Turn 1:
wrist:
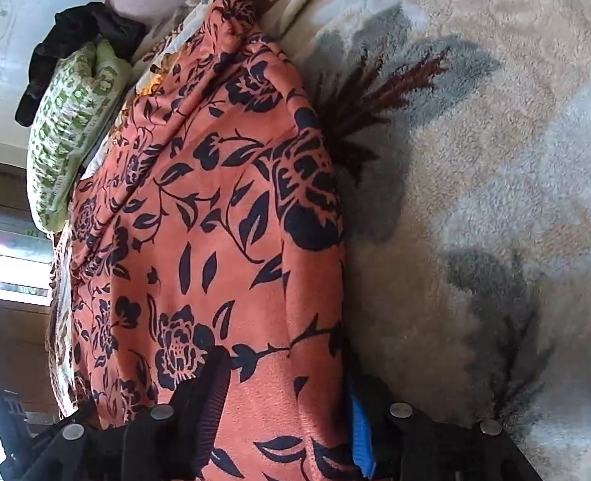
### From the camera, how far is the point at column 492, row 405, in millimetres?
77

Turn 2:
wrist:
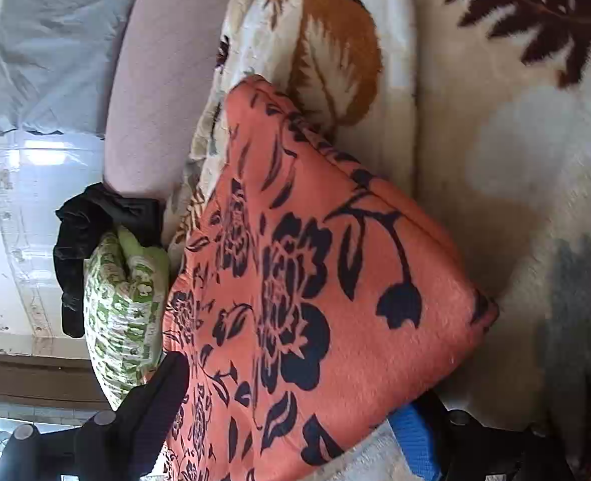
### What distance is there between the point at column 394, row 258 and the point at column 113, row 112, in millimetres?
566

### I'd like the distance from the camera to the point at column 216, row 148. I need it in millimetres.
370

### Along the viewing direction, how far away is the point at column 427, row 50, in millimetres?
106

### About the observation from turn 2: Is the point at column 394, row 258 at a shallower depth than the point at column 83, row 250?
Yes.

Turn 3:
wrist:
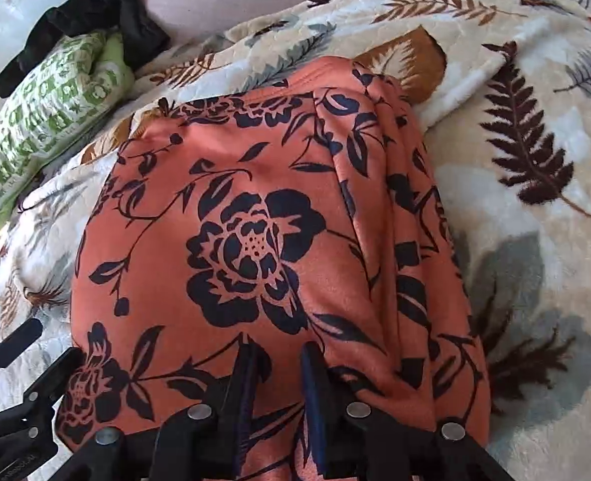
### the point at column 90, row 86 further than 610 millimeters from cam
No.

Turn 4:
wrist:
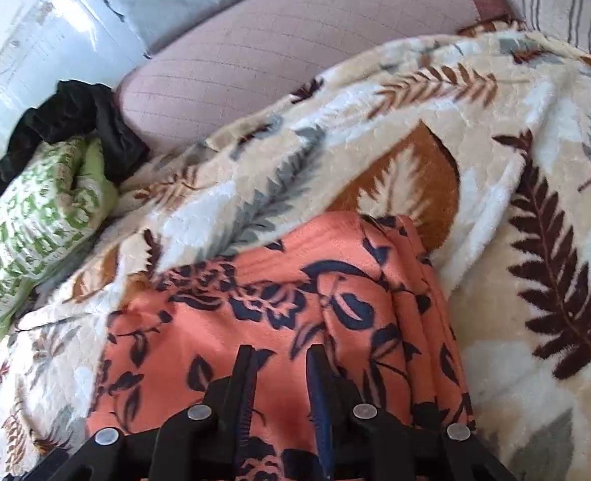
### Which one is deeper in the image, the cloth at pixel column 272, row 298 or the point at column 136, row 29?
point at column 136, row 29

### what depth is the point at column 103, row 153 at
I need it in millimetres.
482

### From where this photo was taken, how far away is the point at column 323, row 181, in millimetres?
292

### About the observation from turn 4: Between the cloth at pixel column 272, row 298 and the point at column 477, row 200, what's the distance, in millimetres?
167

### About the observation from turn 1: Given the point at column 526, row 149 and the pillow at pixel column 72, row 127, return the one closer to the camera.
point at column 526, row 149

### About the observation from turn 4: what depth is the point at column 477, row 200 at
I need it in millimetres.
203

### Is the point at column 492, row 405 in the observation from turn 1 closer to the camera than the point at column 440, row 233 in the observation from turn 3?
Yes.

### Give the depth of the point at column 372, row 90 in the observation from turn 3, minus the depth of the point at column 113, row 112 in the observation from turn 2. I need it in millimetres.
-277

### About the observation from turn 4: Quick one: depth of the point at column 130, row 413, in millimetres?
141

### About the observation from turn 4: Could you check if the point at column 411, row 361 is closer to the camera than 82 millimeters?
No.

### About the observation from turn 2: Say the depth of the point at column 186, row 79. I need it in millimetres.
396

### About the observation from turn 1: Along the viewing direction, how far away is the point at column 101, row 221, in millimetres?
329

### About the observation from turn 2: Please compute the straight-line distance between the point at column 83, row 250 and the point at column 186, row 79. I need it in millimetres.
431

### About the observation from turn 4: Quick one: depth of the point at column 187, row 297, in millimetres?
196

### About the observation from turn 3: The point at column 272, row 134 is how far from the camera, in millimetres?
181

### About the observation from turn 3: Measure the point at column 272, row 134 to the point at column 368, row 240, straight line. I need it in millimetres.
99

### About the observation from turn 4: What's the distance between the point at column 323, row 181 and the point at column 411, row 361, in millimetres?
202

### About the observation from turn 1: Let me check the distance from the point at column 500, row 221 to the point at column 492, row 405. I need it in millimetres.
63

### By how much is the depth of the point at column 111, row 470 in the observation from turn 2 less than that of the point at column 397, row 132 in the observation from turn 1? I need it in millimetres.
80

